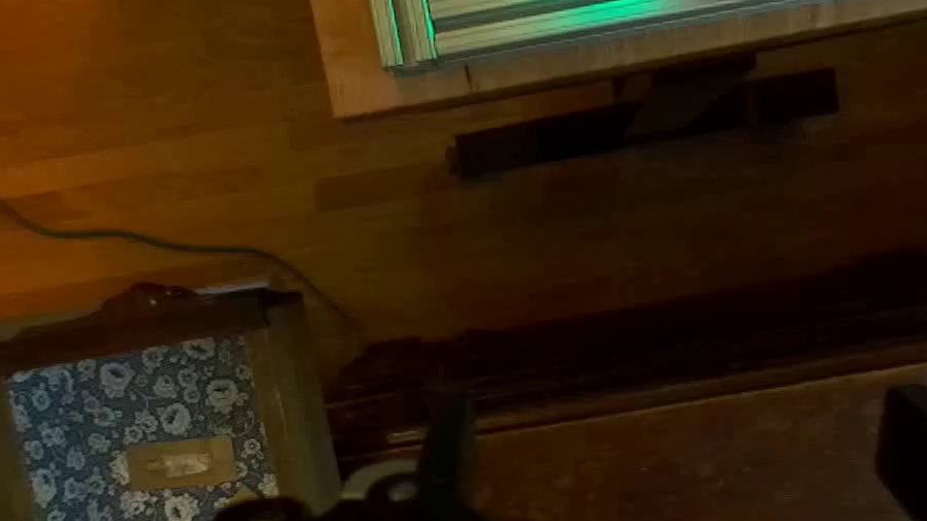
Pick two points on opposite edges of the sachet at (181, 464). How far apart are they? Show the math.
Physical span ≈ 7.5 cm
Edge pixels: (127, 469), (236, 459)
Span in pixels = √((236 - 127)² + (469 - 459)²) = 109 px
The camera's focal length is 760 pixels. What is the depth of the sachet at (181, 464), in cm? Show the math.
Depth = focal length · physical span / span in pixels = 760 · 7.5 / 109 = 52.3 cm
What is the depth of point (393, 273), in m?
1.407
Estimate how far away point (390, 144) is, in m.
1.379
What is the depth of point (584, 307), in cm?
139.2
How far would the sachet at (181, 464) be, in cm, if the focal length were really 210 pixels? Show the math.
Depth = focal length · physical span / span in pixels = 210 · 7.5 / 109 = 14.4 cm
